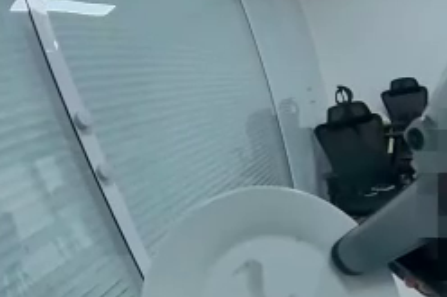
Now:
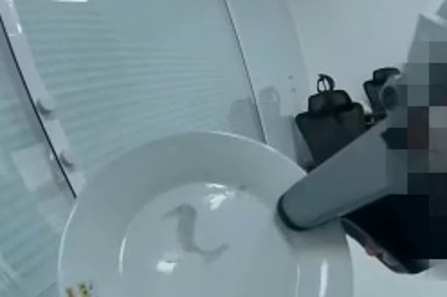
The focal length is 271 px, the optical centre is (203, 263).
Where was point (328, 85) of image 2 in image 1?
[347, 96]
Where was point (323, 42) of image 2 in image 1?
[341, 53]
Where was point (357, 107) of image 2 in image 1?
[376, 118]
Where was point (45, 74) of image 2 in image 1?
[81, 90]
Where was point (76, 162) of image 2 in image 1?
[111, 176]
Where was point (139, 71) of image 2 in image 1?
[168, 86]
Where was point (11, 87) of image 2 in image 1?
[45, 101]
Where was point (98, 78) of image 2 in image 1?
[130, 93]
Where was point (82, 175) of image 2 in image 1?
[116, 189]
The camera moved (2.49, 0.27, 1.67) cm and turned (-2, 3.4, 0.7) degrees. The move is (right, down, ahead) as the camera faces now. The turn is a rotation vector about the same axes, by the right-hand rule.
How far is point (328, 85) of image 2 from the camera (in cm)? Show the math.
Same point in image 1: (347, 96)
Lens distortion: too large to triangulate
Depth by eye ~ 185.0 cm
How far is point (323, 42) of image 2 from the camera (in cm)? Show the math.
Same point in image 1: (341, 53)
Lens distortion: too large to triangulate
Depth by eye ~ 235.2 cm
